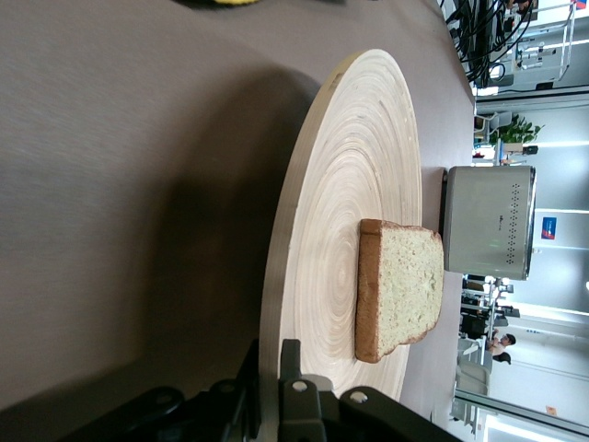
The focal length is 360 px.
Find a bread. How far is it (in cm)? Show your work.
Pixel: (405, 286)
Edges: (397, 347), (402, 225)
Span in pixels = sqrt((402 - 397)**2 + (347 - 225)**2) = 122 px
True span ~ 10.8 cm
Depth = focal length * true span / span in pixels = 360 * 10.8 / 122 = 31.9 cm
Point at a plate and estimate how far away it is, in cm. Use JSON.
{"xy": [358, 176], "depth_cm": 27.0}
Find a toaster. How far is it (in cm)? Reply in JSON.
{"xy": [489, 221], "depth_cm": 75.1}
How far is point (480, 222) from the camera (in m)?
0.761
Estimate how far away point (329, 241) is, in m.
0.240
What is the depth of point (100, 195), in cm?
12.9
